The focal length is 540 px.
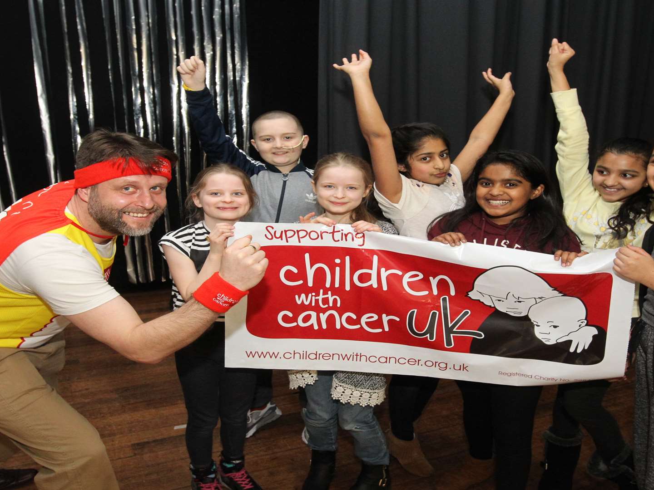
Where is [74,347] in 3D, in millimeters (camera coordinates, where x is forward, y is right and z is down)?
(3401, -1589, 649)

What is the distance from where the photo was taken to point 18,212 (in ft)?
5.50

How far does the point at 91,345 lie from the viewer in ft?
11.3

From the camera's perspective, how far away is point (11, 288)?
1607 millimetres

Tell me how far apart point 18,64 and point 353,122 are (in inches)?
96.2

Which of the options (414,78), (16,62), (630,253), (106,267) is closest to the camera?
(630,253)

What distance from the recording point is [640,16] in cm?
335

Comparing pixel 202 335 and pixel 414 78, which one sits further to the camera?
pixel 414 78

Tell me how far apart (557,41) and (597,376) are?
1.60m

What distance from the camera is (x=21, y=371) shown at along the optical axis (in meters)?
1.70

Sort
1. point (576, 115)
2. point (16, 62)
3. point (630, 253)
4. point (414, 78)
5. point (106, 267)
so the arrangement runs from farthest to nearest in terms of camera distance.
1. point (16, 62)
2. point (414, 78)
3. point (576, 115)
4. point (106, 267)
5. point (630, 253)

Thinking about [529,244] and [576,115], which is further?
[576,115]

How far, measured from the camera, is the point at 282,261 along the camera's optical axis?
5.79ft

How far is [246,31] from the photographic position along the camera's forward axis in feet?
13.3

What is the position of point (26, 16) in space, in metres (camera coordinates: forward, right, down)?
(3.63, -2.02, -1.54)

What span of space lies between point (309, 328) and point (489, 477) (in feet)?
3.36

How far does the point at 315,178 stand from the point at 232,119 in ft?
7.93

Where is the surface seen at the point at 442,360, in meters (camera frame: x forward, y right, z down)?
(1.80, 0.39, 0.39)

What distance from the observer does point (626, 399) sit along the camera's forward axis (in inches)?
109

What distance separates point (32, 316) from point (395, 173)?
4.43 ft

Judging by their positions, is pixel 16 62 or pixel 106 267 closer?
pixel 106 267

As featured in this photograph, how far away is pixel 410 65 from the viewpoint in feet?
9.76

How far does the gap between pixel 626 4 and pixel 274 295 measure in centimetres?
298
